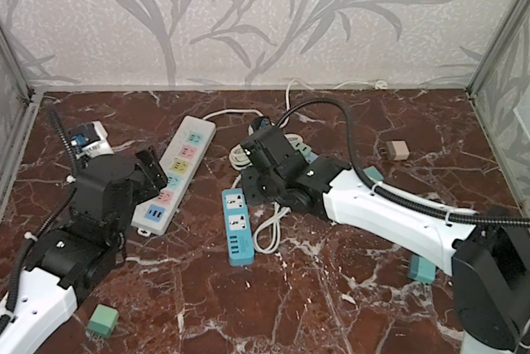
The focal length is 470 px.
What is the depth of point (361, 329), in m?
0.86
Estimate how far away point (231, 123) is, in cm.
118.1
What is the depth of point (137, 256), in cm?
95.1
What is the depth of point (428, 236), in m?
0.52
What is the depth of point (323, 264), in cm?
94.3
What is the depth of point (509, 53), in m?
1.16
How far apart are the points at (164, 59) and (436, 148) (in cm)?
71.2
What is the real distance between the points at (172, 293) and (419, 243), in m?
0.52
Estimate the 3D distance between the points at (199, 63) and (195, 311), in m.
0.62
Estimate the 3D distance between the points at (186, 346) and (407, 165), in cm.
63.3
